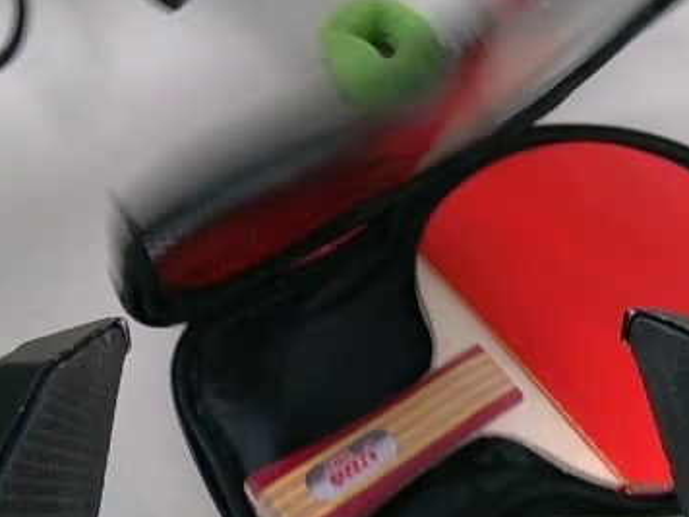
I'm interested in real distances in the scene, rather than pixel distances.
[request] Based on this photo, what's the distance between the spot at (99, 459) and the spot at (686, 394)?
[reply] 7.2 cm
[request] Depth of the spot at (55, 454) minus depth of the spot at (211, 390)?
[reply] -18.0 cm
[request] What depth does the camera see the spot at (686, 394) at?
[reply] 9.3 cm
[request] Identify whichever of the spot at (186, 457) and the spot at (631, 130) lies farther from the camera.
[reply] the spot at (631, 130)
